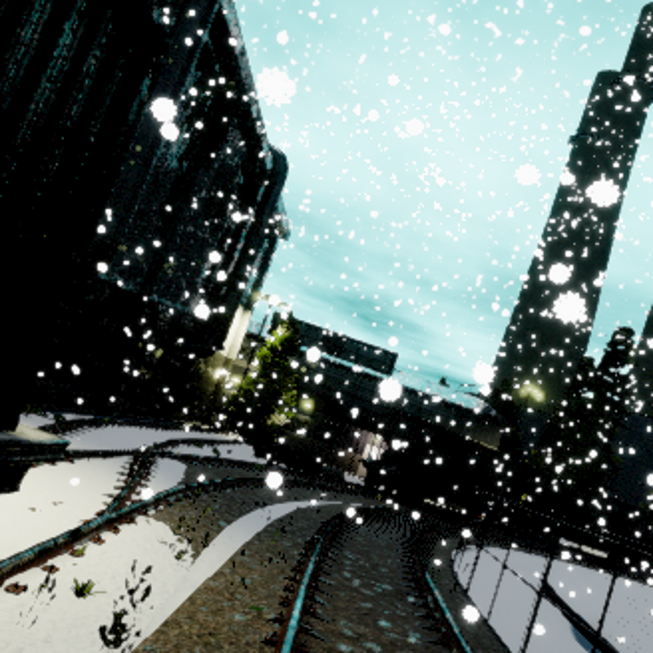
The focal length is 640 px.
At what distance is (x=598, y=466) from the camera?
53.2 metres

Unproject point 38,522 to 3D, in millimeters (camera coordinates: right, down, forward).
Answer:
(-3300, 2301, 7475)

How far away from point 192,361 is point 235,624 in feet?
101

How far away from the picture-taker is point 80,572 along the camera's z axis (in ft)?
20.3

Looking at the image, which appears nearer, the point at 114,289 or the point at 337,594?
the point at 337,594

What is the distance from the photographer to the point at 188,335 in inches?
1404

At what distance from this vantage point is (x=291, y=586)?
804 cm

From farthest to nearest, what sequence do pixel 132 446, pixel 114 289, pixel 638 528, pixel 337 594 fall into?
pixel 638 528 → pixel 114 289 → pixel 132 446 → pixel 337 594

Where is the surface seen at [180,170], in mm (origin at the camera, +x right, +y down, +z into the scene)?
(-5891, -6266, 27027)

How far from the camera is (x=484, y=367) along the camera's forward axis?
13.9 feet

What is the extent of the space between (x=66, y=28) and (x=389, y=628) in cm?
731

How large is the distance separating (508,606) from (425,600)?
13.5 feet

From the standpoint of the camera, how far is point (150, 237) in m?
26.3

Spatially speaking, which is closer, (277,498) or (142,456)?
(142,456)

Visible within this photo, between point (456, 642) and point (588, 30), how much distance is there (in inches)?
297

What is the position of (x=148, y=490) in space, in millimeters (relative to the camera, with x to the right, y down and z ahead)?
(-1996, 1892, 7263)

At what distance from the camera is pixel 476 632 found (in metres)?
9.34

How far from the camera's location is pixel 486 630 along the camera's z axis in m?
9.92

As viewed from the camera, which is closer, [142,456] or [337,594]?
[337,594]

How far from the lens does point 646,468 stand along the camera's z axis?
55.2m

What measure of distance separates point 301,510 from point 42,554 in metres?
11.6

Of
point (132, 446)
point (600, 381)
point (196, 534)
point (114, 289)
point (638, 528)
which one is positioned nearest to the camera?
point (196, 534)

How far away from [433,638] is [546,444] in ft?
152
